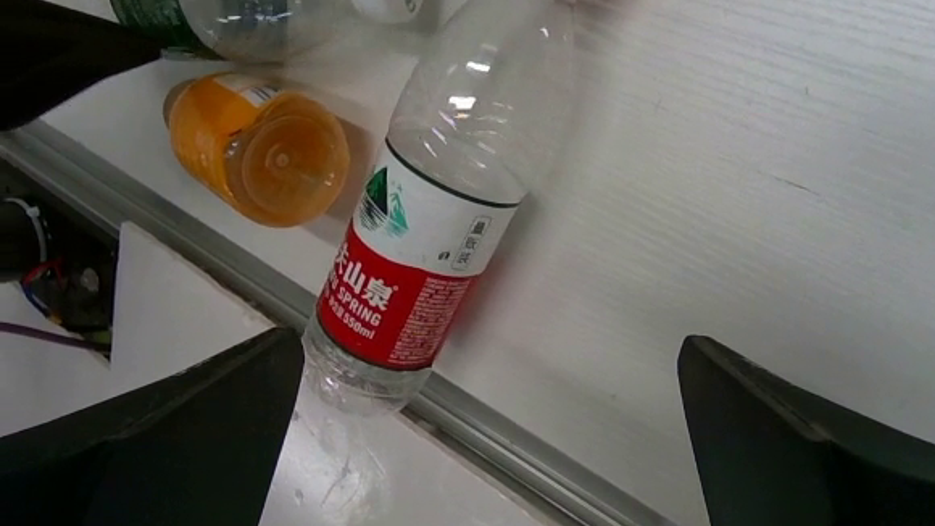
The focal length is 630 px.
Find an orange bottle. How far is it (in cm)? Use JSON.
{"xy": [260, 142], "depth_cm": 28.5}
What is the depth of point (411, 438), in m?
0.353
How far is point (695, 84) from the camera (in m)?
0.246
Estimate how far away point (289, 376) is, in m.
0.142
